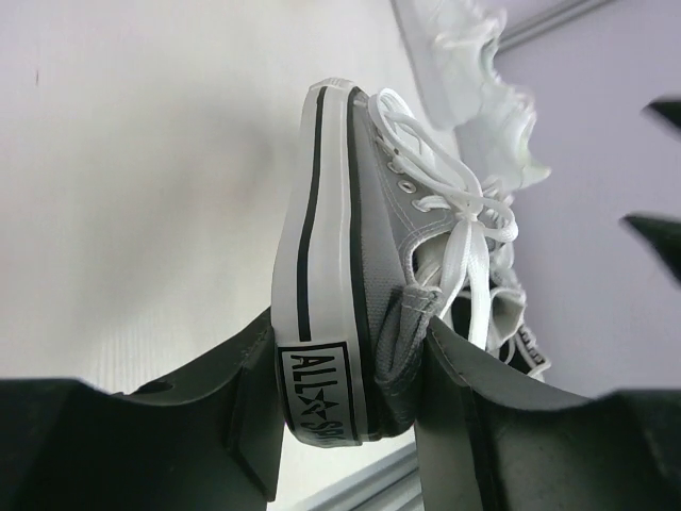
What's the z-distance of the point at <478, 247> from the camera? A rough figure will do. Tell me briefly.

Maybe 172 mm.

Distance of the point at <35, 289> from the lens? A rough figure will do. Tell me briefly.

205 mm, roughly.

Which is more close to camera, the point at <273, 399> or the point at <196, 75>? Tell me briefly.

the point at <273, 399>

